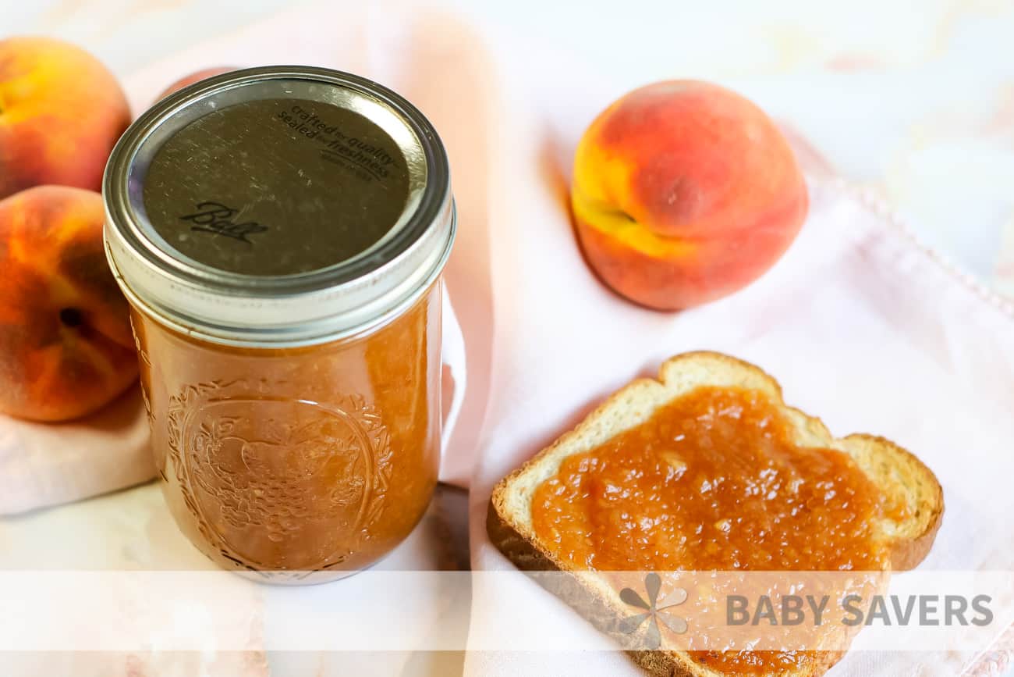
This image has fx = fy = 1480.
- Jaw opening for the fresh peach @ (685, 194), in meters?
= 0.077
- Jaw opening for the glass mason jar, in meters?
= 0.082
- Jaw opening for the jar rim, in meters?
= 0.088
